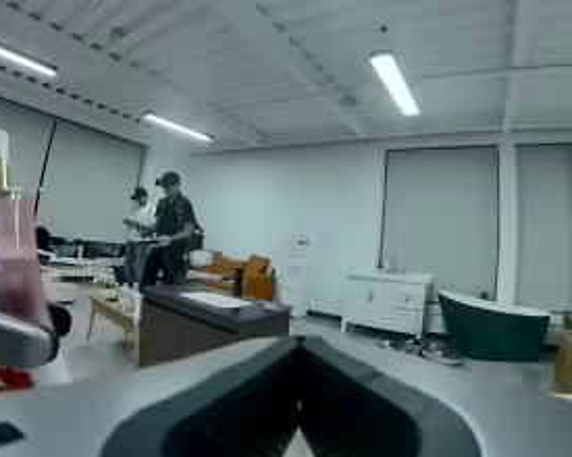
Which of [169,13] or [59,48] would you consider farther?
[59,48]

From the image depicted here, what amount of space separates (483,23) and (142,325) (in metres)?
3.174

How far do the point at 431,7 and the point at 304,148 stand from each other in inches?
125.58

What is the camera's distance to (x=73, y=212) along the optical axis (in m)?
4.668

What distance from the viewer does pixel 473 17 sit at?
5.835 ft

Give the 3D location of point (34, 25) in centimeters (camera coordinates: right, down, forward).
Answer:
(-246.7, -184.7, 220.5)

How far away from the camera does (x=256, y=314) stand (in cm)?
158.9

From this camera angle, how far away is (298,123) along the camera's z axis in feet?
14.682

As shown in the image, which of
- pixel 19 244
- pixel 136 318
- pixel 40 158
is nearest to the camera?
pixel 19 244

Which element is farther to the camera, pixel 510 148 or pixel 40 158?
pixel 40 158

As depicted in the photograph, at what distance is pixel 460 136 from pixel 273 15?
9.494 ft

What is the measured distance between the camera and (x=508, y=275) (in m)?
3.255

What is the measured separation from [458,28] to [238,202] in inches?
170.04

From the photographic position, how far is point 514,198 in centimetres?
325.3

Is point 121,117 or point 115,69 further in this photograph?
point 121,117

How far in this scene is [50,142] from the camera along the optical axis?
4.209 meters

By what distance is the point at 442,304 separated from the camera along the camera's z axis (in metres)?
3.247

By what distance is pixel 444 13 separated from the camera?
1806 mm

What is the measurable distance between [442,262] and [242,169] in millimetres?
3593

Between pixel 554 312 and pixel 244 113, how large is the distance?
4.813 metres

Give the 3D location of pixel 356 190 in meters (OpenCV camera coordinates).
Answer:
(1.008, -0.541, 4.384)

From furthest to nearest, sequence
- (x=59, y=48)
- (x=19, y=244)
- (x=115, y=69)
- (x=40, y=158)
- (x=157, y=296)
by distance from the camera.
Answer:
(x=40, y=158), (x=115, y=69), (x=59, y=48), (x=157, y=296), (x=19, y=244)

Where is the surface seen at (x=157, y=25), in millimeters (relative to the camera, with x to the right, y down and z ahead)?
(-1181, -1767, 2362)
